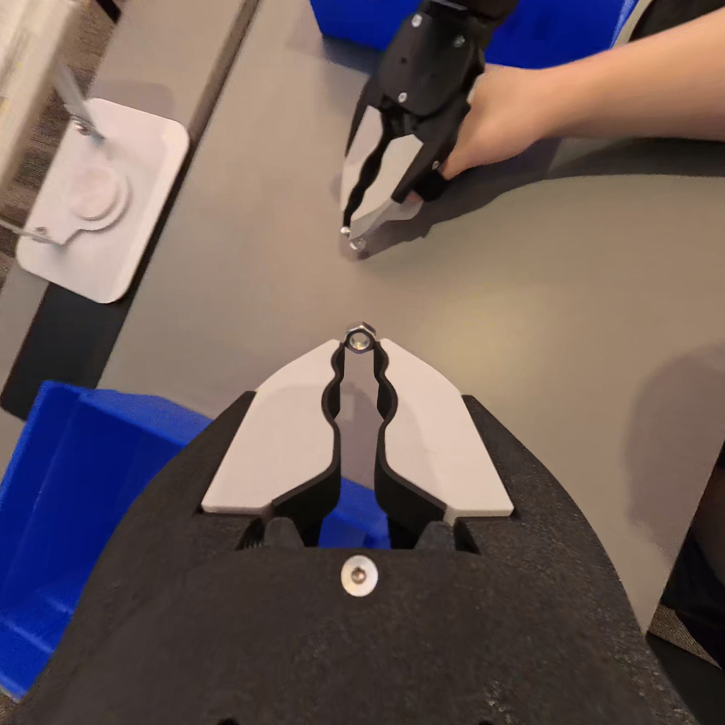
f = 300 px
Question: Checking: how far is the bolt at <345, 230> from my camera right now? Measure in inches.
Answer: 10.8 in.

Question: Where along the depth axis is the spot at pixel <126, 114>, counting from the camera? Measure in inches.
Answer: 14.3 in.

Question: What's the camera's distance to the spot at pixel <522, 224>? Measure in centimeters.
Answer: 28.9 cm.

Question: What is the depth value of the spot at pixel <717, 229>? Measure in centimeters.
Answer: 26.4 cm.

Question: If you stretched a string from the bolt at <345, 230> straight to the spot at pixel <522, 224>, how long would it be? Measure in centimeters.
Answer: 16.8 cm.

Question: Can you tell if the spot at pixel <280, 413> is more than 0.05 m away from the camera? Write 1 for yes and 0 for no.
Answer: 1

